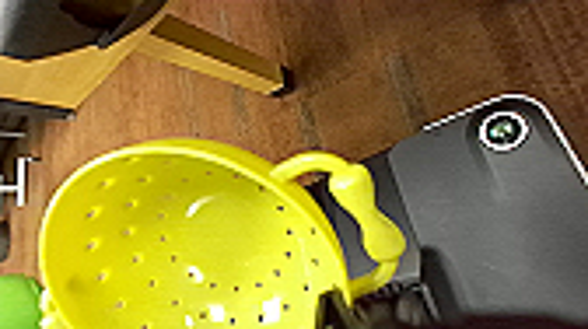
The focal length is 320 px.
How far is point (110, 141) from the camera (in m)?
2.049
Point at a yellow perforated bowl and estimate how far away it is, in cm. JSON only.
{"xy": [176, 246], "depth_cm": 17.0}
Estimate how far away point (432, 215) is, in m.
0.488
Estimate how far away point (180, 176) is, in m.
0.159
